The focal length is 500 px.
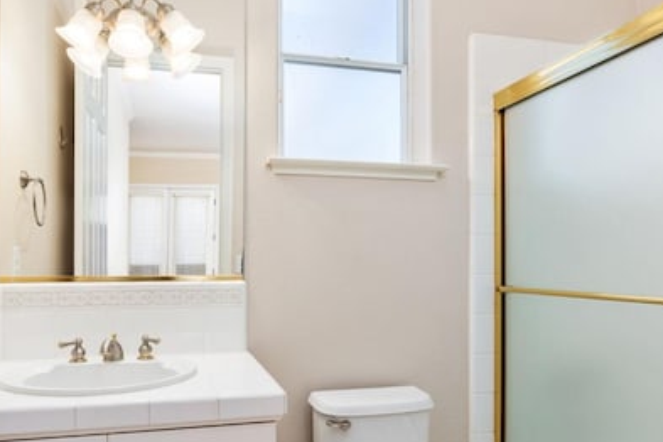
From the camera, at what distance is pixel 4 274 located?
4.69ft

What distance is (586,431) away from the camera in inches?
62.1

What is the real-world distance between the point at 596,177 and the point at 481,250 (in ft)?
1.56

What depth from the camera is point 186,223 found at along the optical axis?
64.5 inches

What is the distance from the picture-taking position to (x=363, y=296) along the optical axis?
1810 millimetres

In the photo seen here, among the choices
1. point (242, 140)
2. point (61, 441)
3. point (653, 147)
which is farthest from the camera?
point (242, 140)

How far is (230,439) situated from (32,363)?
2.44ft

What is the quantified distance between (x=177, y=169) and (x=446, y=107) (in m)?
1.02

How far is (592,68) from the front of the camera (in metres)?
1.65

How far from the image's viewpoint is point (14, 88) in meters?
1.49

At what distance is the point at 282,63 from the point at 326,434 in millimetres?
1346

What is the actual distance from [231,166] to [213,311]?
0.50m

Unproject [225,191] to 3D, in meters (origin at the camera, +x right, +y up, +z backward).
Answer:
(-0.37, 0.10, -1.69)

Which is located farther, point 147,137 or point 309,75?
point 309,75

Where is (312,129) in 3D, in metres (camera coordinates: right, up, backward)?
(-0.08, 0.34, -1.96)

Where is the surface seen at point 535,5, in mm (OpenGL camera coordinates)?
(790, 833, -2165)

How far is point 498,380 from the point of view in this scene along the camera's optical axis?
192 cm

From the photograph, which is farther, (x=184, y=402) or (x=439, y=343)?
(x=439, y=343)

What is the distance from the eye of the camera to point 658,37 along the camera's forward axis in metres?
1.46

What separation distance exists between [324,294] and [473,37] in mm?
1125

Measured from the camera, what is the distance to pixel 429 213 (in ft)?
6.31

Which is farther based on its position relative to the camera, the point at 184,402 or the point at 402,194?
the point at 402,194

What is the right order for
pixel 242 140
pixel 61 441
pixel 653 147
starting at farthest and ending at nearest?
pixel 242 140, pixel 653 147, pixel 61 441
